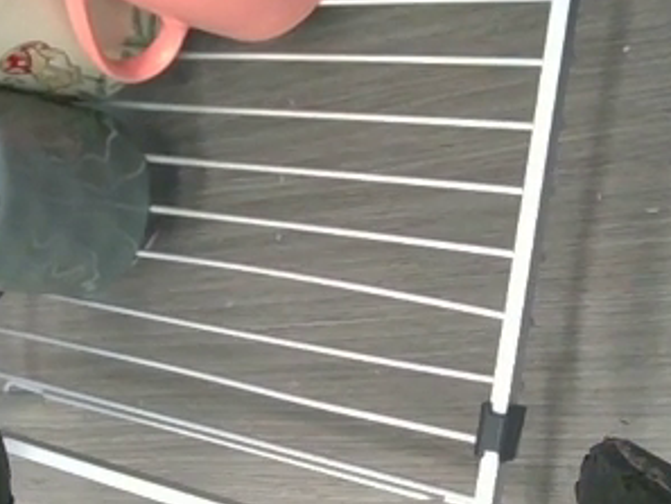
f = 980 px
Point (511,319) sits 13.3 inches from the camera.
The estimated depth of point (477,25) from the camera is 16.7 inches.
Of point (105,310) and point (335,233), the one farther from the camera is point (105,310).
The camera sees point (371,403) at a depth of 17.3 inches.
